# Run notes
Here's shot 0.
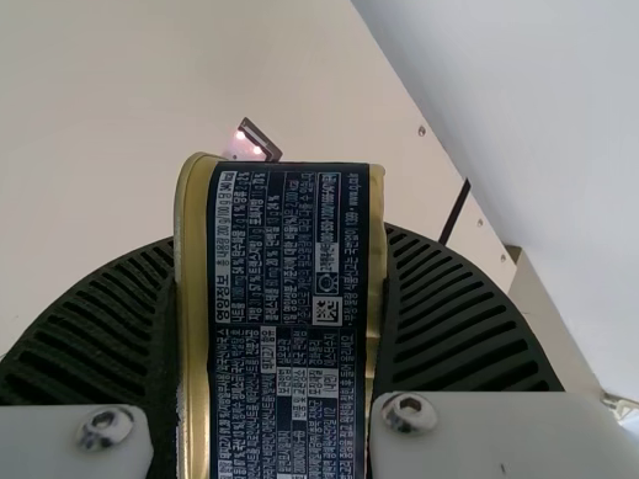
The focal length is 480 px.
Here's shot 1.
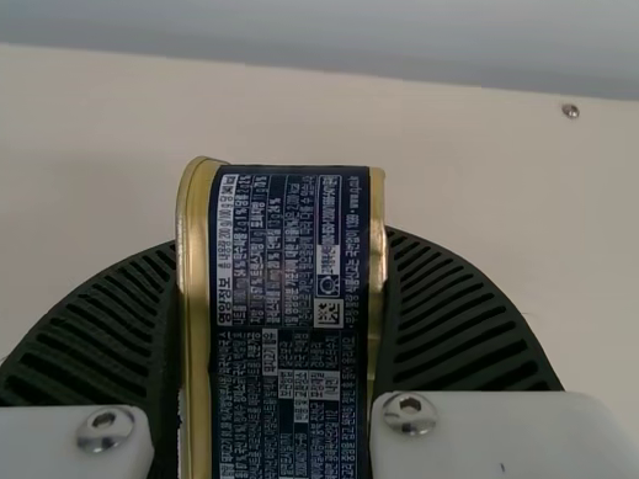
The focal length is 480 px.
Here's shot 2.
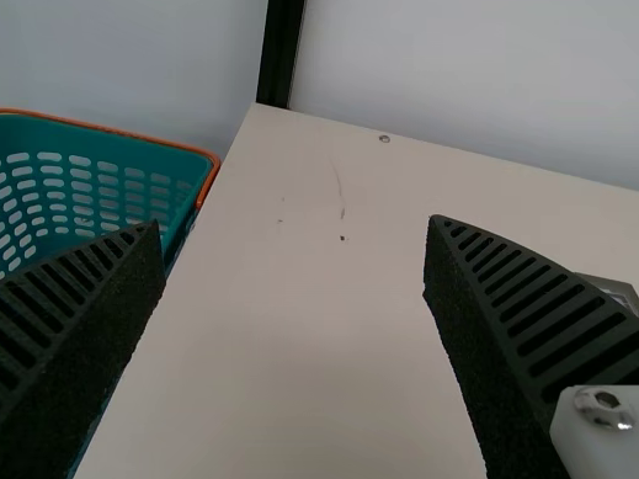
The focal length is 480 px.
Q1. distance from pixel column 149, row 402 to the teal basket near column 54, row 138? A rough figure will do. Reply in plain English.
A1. Close to 42 centimetres.

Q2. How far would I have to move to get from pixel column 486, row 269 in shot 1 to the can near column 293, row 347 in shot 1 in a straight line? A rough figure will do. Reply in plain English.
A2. Roughly 20 centimetres in a straight line.

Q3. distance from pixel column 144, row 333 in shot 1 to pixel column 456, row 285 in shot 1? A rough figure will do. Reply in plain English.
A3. I'd say 7 centimetres.

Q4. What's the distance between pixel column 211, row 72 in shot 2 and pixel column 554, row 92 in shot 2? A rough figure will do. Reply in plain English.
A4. Best guess: 44 centimetres.

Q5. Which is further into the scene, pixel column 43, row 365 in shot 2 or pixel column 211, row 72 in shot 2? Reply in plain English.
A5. The more distant is pixel column 211, row 72 in shot 2.

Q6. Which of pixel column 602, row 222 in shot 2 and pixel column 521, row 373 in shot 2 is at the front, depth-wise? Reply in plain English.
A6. Closer: pixel column 521, row 373 in shot 2

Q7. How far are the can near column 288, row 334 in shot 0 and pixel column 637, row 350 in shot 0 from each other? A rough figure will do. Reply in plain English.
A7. Best guess: 137 centimetres.

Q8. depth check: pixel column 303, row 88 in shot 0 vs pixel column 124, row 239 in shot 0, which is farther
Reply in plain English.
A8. That's pixel column 303, row 88 in shot 0.

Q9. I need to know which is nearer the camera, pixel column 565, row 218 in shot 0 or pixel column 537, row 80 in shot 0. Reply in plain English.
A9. I'd say pixel column 537, row 80 in shot 0.

